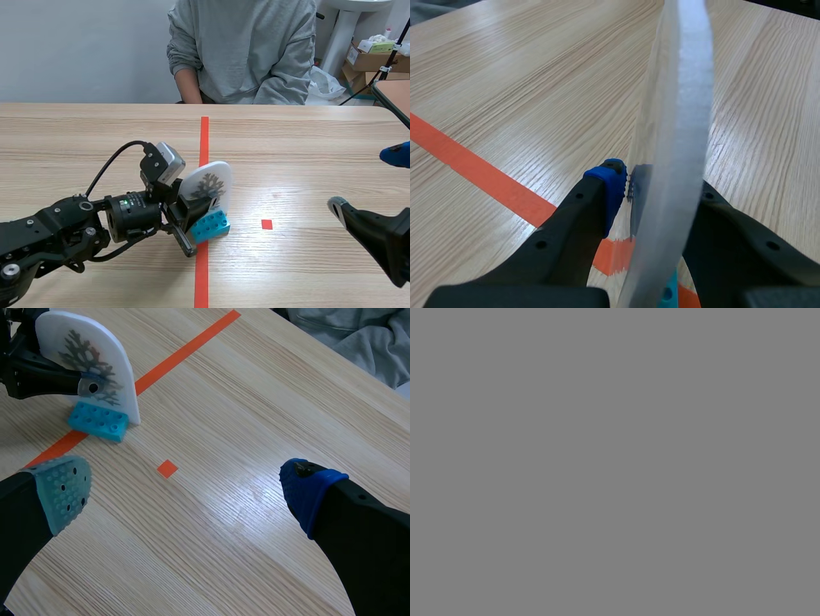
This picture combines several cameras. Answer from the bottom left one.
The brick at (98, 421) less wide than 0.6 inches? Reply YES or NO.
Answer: NO
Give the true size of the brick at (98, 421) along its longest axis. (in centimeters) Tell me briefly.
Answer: The maximum extent of the brick at (98, 421) is roughly 6.9 centimeters.
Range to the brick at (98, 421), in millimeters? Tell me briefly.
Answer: The range from the camera to the brick at (98, 421) is 307 millimeters.
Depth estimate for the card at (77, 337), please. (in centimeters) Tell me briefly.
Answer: The range from the camera to the card at (77, 337) is 22.7 centimeters.
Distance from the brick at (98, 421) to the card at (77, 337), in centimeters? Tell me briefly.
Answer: From the card at (77, 337) to the brick at (98, 421) it is 10.5 centimeters.
